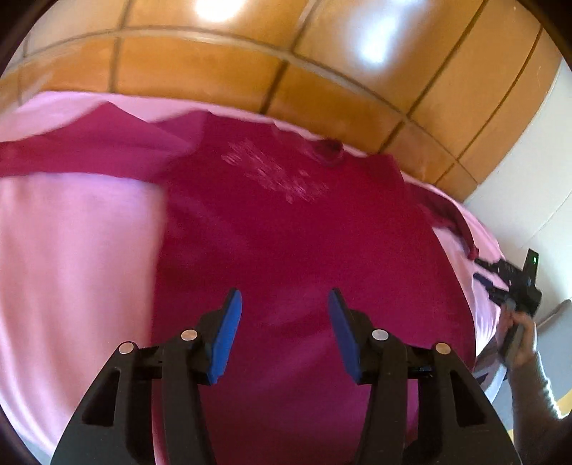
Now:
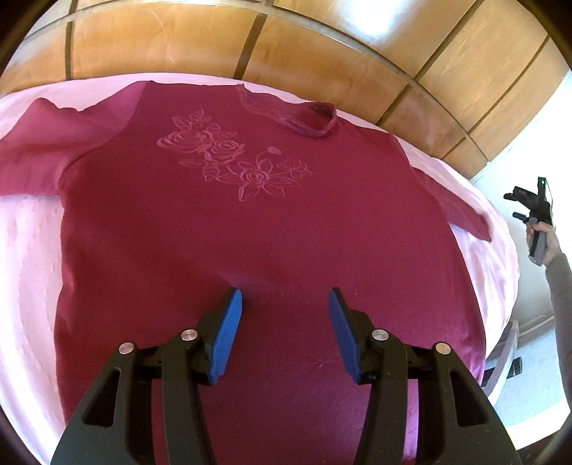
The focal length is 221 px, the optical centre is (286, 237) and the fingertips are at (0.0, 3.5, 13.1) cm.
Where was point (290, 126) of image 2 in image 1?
[310, 157]
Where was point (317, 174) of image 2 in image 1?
[330, 194]
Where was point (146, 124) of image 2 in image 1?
[210, 145]
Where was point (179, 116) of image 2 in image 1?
[233, 142]
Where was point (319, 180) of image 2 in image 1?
[331, 199]
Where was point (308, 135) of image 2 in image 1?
[324, 164]
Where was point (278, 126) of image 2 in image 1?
[301, 156]
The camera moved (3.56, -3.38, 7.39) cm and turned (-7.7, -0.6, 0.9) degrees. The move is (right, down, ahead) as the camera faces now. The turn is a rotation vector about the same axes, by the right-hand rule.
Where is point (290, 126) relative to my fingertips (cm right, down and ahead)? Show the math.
Same point in image 1: (310, 157)
Lens distortion: too large to triangulate
Depth by eye ≈ 21.0 cm
Right of the camera ≈ 0.4 cm
Down from the camera ≈ -11.6 cm
Offset = (right, down, depth) - fingertips = (0.4, -11.6, 21.0) - (0.0, 3.5, 13.1) = (0.4, -15.1, 7.9) cm
Between the fingers? no
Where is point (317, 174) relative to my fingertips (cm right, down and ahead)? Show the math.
Same point in image 1: (330, 194)
Lens distortion: too large to triangulate
Depth by eye ≈ 18.9 cm
Right of the camera ≈ 2.8 cm
Down from the camera ≈ -5.6 cm
Offset = (right, down, depth) - fingertips = (2.8, -5.6, 18.9) - (0.0, 3.5, 13.1) = (2.8, -9.1, 5.8) cm
Between the fingers? no
